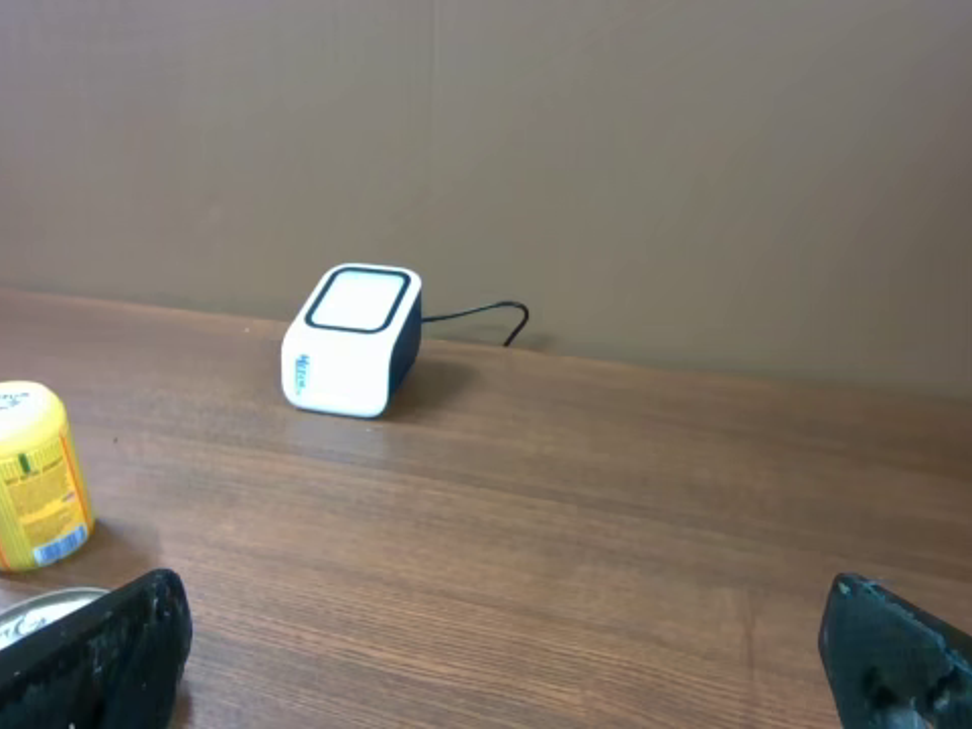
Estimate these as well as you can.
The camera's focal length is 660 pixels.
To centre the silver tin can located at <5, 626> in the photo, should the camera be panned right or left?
Left.

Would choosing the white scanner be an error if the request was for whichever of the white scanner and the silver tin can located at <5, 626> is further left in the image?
Yes.

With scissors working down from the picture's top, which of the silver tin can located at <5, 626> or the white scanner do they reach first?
The white scanner.

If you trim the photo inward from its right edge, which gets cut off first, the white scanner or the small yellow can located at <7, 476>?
The white scanner.

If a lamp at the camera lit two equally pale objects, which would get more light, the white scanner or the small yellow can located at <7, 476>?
The small yellow can.

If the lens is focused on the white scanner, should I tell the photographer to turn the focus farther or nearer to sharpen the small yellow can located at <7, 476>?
Nearer.

